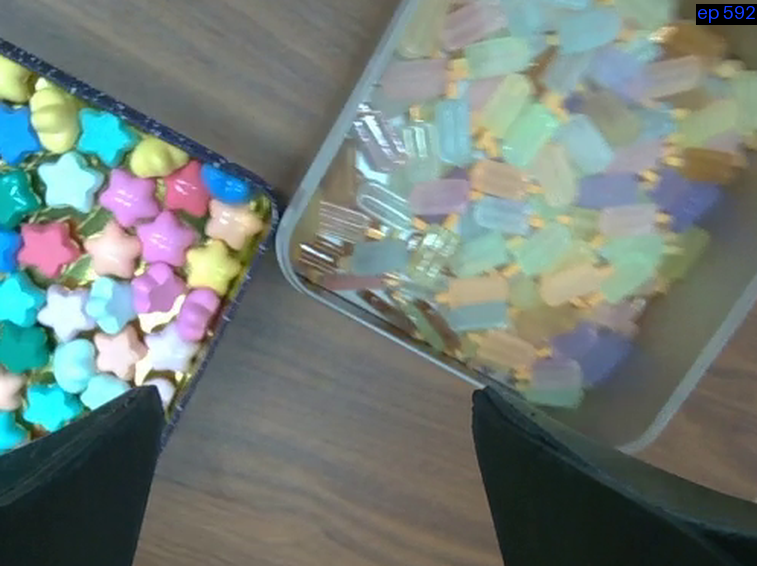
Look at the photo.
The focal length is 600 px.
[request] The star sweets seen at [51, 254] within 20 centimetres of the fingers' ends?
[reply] Yes.
